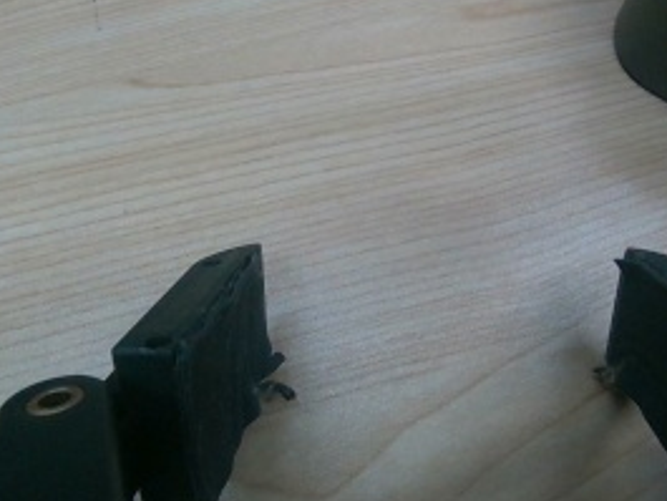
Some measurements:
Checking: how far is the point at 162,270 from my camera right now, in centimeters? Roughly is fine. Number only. 12
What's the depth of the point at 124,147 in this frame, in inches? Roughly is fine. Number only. 5
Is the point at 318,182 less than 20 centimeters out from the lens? Yes
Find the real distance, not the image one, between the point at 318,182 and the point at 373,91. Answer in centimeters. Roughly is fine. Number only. 3
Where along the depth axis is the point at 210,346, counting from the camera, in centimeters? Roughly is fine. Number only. 7
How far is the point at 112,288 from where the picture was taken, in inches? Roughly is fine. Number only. 5
